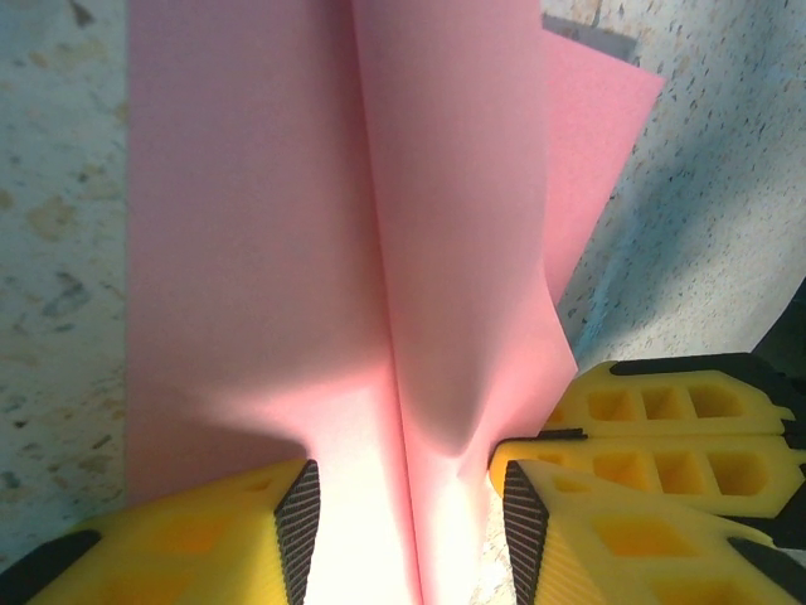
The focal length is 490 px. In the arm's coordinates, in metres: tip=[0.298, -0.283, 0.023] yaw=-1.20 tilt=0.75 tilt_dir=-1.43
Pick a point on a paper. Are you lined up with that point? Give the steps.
Paper: pixel (265, 188)
Spot straight below the gripper: (367, 440)
Error right in the image ≈ -0.012 m
Error up in the image ≈ 0.058 m
Image right, in the arm's axes = (cos(yaw), sin(yaw)) = (cos(-1.20), sin(-1.20)) = (0.362, -0.932)
Image up, in the arm's axes = (-sin(yaw), cos(yaw)) = (0.932, 0.362)
Move = error right * image right + error up * image up = -0.012 * (0.362, -0.932) + 0.058 * (0.932, 0.362) = (0.050, 0.032) m
Target = tip + move = (0.298, -0.283) + (0.050, 0.032) = (0.348, -0.251) m
Distance to move = sqrt(0.050^2 + 0.032^2) = 0.059 m
Lined up (within 0.02 m)? 0.059 >= 0.02, so no
